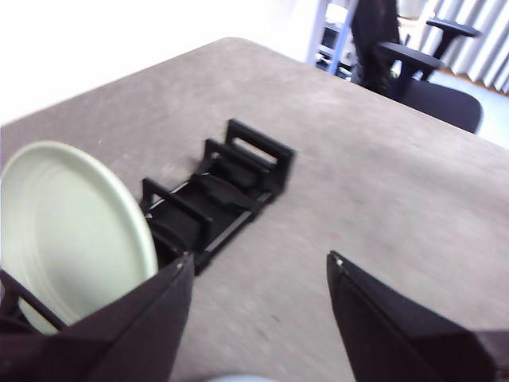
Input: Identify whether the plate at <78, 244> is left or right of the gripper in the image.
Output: left
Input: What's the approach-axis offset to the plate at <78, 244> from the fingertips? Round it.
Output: 18 centimetres
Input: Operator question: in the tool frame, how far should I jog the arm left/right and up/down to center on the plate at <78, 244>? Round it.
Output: left 17 centimetres, down 9 centimetres
